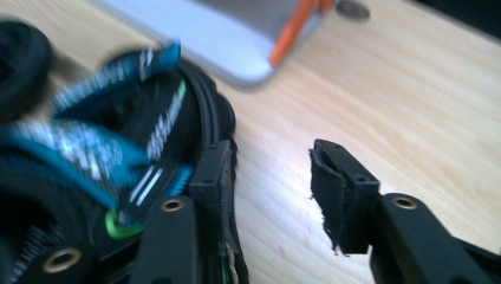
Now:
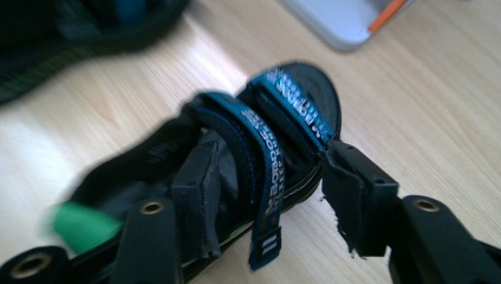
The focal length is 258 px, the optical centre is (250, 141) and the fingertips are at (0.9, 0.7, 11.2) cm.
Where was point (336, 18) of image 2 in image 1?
[231, 55]
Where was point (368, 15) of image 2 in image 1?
[265, 47]
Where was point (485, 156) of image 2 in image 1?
[421, 168]
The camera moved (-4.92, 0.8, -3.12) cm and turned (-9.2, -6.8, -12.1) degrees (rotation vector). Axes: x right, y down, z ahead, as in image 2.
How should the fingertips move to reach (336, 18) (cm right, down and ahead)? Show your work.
Same point in image 1: (231, 55)
Lens distortion: small
Corrected for the turn = (231, 55) rotated by (9.2, 6.8, 12.1) degrees = (286, 7)
Parallax in x = 286 − 336 = -50 px
Pixels from centre = 286 − 250 = 36 px
Depth = (focal length × move right − pixels from centre × move ahead) ÷ parallax = (258 × (-4.92) − 36 × (-3.12)) ÷ (-50) = (-1269.36 − (-112.32)) ÷ (-50) = -1157.04 ÷ (-50) = 23.1 cm
Right of the camera ≈ 7.8 cm
Down from the camera ≈ -11.2 cm
Offset = (right, down, depth) − fingertips = (7.8, -11.2, 23.1) − (0.9, 0.7, 11.2) = (6.9, -11.9, 11.9) cm
Would closing now pinch that exact spot? no
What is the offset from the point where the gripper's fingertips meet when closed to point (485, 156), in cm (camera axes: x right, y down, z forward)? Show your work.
Same point in image 1: (421, 168)
Lens distortion: small
Corrected for the turn = (421, 168) rotated by (9.2, 6.8, 12.1) degrees = (459, 169)
Parallax in x = 459 − 485 = -26 px
Pixels from centre = 459 − 250 = 209 px
Depth = (focal length × move right − pixels from centre × move ahead) ÷ parallax = (258 × (-4.92) − 209 × (-3.12)) ÷ (-26) = (-1269.36 − (-652.08)) ÷ (-26) = -617.28 ÷ (-26) = 23.7 cm
Right of the camera ≈ 21.8 cm
Down from the camera ≈ 1.4 cm
Offset = (right, down, depth) − fingertips = (21.8, 1.4, 23.7) − (0.9, 0.7, 11.2) = (20.9, 0.7, 12.5) cm
Would closing now pinch that exact spot? no
